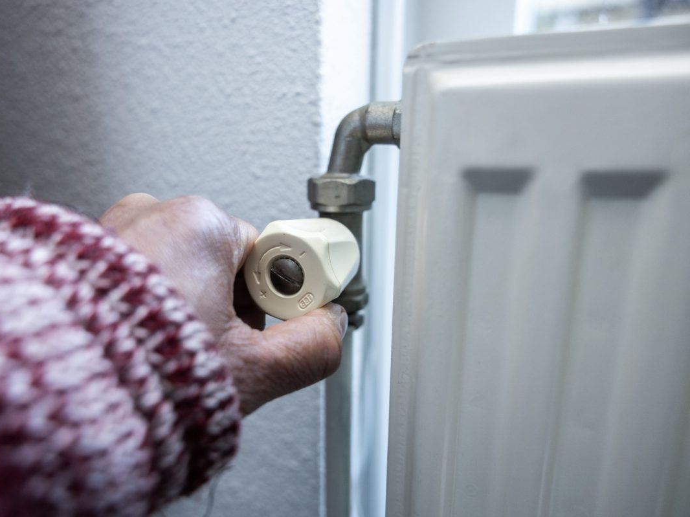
Give an estimate of the overall length of the hexagonal nut at (341, 191). ~3.2 cm
